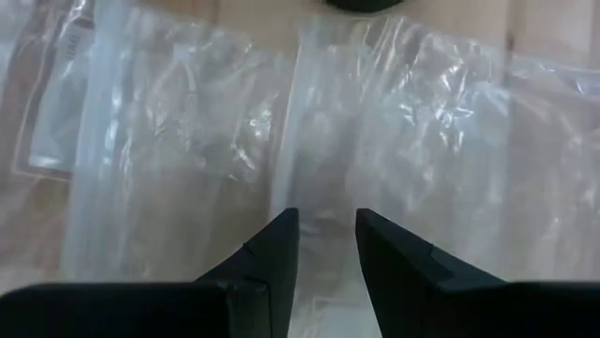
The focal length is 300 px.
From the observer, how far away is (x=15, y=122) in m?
0.091

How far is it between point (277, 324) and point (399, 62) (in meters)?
0.101

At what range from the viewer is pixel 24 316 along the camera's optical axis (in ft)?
0.111

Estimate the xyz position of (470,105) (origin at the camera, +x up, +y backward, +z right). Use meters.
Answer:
(0.027, -0.124, 0.069)

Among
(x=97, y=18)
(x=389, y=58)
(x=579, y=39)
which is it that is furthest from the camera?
(x=579, y=39)

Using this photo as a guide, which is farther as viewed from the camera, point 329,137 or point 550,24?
point 550,24

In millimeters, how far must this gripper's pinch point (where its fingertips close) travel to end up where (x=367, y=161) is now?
27

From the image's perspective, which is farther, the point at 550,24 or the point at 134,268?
the point at 550,24

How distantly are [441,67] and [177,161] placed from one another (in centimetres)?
10.7

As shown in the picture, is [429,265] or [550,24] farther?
[550,24]

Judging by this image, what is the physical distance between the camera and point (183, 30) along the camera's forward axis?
0.101m

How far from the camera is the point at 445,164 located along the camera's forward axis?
121 millimetres

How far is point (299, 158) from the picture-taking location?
0.108m

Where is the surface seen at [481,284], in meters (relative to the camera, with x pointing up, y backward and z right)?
(-0.021, -0.057, 0.034)

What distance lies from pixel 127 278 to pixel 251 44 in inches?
3.46

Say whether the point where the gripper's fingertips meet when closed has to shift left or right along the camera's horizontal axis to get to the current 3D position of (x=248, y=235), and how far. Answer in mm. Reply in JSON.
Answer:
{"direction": "left", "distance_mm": 28}

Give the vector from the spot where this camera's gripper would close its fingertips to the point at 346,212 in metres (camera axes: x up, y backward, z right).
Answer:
(0.004, -0.003, 0.006)

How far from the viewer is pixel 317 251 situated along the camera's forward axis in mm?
110

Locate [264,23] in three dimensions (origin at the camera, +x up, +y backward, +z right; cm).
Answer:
(5.2, -10.7, -1.3)

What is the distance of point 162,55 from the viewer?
10.0cm

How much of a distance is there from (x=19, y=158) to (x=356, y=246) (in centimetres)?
10.9

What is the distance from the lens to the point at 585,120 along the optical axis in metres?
0.138

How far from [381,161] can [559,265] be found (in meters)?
0.098

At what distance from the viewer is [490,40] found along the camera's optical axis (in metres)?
0.128

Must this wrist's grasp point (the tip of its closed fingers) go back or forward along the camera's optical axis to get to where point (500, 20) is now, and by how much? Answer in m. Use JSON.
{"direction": "forward", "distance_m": 0.019}

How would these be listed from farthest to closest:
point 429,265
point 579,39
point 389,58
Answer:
point 579,39 → point 389,58 → point 429,265

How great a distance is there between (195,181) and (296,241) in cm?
3.9
